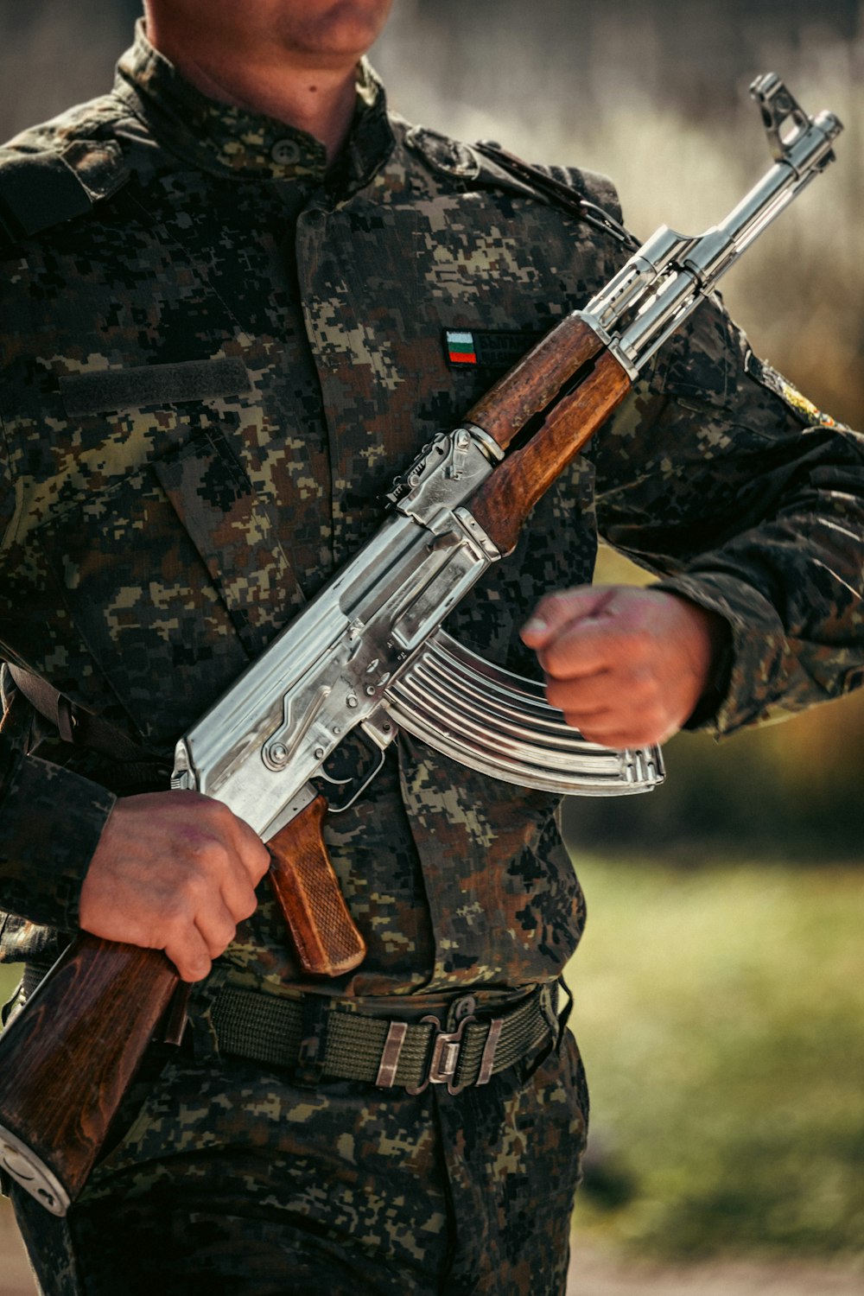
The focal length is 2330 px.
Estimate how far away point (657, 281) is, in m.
1.649
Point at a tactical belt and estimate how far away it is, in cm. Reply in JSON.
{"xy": [385, 1041], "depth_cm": 152.7}
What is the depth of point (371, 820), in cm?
155.1
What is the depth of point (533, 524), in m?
1.651
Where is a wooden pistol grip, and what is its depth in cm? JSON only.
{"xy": [314, 896], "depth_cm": 149.2}
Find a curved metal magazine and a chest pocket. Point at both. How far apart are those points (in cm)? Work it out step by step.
Curved metal magazine: pixel (509, 726), depth ≈ 159.6 cm
Chest pocket: pixel (173, 582), depth ≈ 152.6 cm
Offset across the image ≈ 24.3 cm
Depth offset = 159.6 - 152.6 = 7.0 cm
Total distance = sqrt(offset across the image^2 + depth offset^2) = sqrt(24.3^2 + 7.0^2) = 25.3 cm
